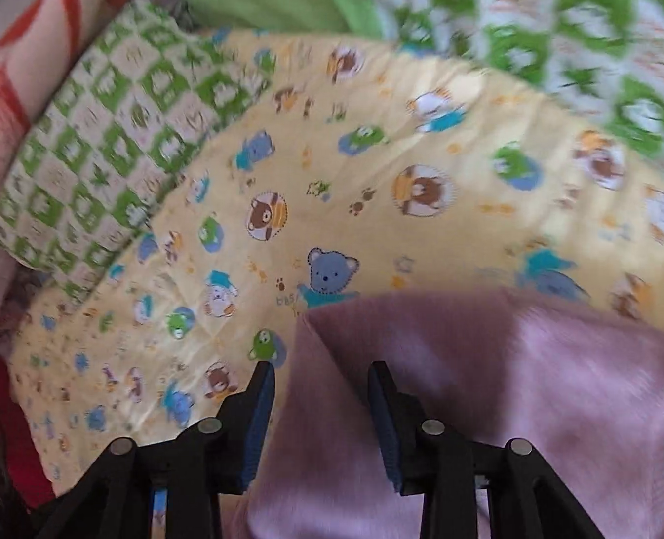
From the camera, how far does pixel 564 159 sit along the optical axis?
0.376ft

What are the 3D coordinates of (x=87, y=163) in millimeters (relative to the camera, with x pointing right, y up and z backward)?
(-246, 115, -222)

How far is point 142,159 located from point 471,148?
0.28 m

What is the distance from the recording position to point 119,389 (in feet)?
0.71

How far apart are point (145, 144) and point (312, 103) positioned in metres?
0.17

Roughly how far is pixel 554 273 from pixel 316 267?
0.12 metres

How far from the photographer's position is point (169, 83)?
0.707ft

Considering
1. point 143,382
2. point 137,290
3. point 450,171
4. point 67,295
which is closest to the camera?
point 450,171

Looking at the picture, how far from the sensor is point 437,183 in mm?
145

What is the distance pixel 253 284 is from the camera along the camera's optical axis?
184 millimetres

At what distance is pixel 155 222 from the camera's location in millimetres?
262

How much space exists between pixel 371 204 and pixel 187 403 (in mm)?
184

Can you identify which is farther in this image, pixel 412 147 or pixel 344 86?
pixel 344 86

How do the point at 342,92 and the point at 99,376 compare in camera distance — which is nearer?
the point at 342,92

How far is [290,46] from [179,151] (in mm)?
139

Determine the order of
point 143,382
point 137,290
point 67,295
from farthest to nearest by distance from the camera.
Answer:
point 67,295 > point 137,290 > point 143,382

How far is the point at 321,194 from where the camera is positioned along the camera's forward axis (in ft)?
0.57

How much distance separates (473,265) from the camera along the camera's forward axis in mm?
129

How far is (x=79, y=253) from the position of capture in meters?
0.26

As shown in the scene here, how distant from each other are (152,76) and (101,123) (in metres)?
0.07

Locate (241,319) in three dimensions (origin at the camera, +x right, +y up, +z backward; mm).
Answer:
(-57, -31, -183)

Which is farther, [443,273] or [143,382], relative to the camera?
[143,382]

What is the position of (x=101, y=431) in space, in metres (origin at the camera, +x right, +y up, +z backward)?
(-0.232, -0.158, -0.208)
